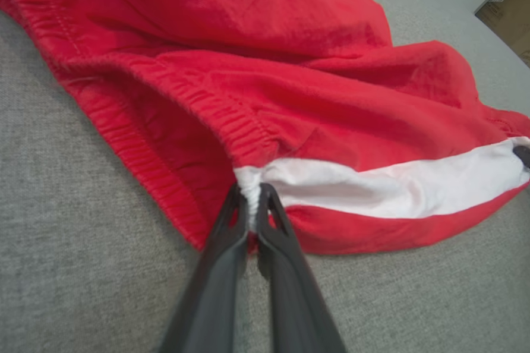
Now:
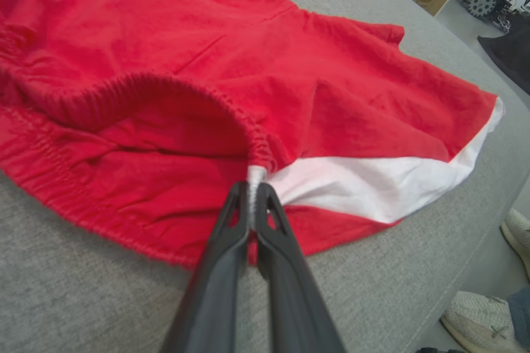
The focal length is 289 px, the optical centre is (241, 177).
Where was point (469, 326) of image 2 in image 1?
out of view
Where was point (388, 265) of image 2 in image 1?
out of view
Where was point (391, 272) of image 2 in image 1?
out of view
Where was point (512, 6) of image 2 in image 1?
out of view
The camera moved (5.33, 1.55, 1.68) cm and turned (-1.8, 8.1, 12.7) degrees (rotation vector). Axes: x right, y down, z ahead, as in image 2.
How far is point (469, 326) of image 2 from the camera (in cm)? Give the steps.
Same point in image 1: out of view, so can't triangulate
Depth by eye ≈ 49.6 cm
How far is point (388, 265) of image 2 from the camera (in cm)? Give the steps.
Same point in image 1: out of view, so can't triangulate
Depth by eye ≈ 15.0 cm
